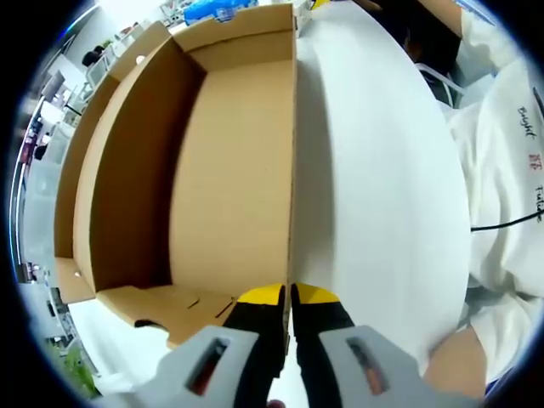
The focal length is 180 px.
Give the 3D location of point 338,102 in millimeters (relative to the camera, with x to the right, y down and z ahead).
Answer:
(59, -114, 167)

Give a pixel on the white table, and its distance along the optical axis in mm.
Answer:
[374,170], 153 mm

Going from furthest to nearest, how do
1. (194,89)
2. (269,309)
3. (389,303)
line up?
(194,89)
(389,303)
(269,309)

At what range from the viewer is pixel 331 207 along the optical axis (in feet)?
0.498

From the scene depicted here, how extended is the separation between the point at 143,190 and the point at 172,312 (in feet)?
0.385

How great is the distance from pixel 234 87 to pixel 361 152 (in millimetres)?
166

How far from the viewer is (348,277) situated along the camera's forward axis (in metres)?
0.141

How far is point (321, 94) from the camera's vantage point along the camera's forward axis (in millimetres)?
170

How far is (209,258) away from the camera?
151mm

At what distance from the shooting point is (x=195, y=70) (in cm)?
17.8

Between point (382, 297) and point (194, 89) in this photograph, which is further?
point (194, 89)

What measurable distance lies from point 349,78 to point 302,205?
17.3 cm

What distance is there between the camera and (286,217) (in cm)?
15.0

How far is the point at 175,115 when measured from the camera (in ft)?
0.553

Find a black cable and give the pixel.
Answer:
(506,225)

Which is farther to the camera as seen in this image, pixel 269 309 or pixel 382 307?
pixel 382 307

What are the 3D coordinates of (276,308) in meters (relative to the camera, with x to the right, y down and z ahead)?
(-0.004, 0.048, 0.075)

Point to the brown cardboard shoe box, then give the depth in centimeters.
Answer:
(221, 170), 16.3 centimeters

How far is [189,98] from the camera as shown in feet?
0.602

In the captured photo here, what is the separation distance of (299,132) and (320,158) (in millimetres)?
35
